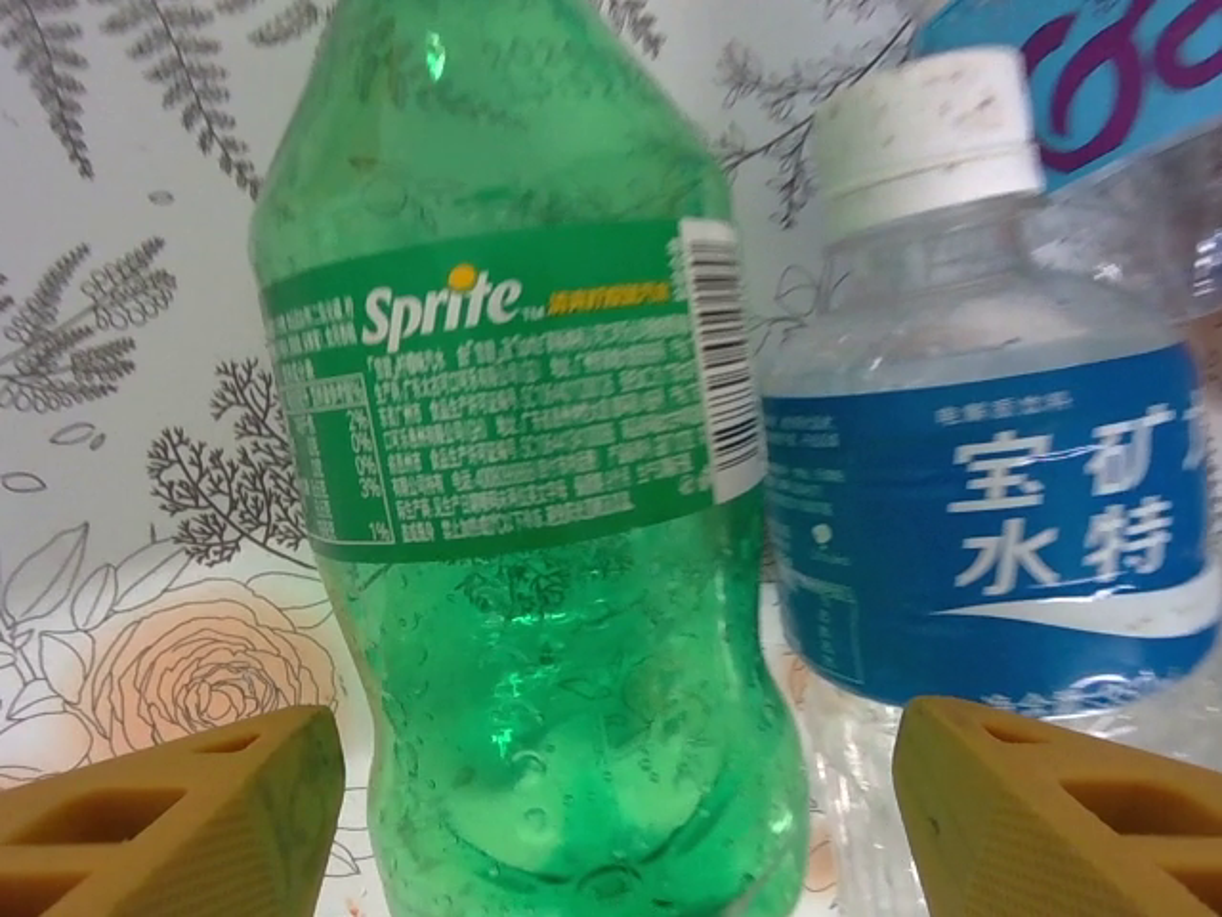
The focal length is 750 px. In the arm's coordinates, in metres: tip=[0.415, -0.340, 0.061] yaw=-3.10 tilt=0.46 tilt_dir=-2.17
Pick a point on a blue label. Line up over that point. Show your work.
Blue label: pixel (990, 543)
Where the gripper would land: (618, 739)
Error right in the picture ≈ 0.048 m
Error up in the picture ≈ 0.022 m
Picture right, in the arm's axes = (cos(yaw), sin(yaw)) = (cos(-3.10), sin(-3.10)) = (-0.999, -0.042)
Picture up, in the arm's axes = (-sin(yaw), cos(yaw)) = (0.042, -0.999)
Move = error right × picture right + error up × picture up = 0.048 × (-0.999, -0.042) + 0.022 × (0.042, -0.999) = (-0.047, -0.024) m
New position = tip + move = (0.415, -0.340) + (-0.047, -0.024) = (0.368, -0.364) m
Length of the move = √((-0.047)² + (-0.024)²) = 0.053 m
Lined up before moving (within 0.02 m)? 0.053 ≥ 0.02, so no
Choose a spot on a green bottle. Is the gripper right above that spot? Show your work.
Green bottle: pixel (493, 249)
Where the gripper would land: (618, 739)
Error right in the picture ≈ -0.015 m
Error up in the picture ≈ 0.056 m
Picture right, in the arm's axes = (cos(yaw), sin(yaw)) = (cos(-3.10), sin(-3.10)) = (-0.999, -0.042)
Picture up, in the arm's axes = (-sin(yaw), cos(yaw)) = (0.042, -0.999)
Move = error right × picture right + error up × picture up = -0.015 × (-0.999, -0.042) + 0.056 × (0.042, -0.999) = (0.017, -0.055) m
New position = tip + move = (0.415, -0.340) + (0.017, -0.055) = (0.432, -0.395) m
Length of the move = √(0.017² + (-0.055)²) = 0.058 m
Lined up (within 0.02 m)? 0.058 ≥ 0.02, so no
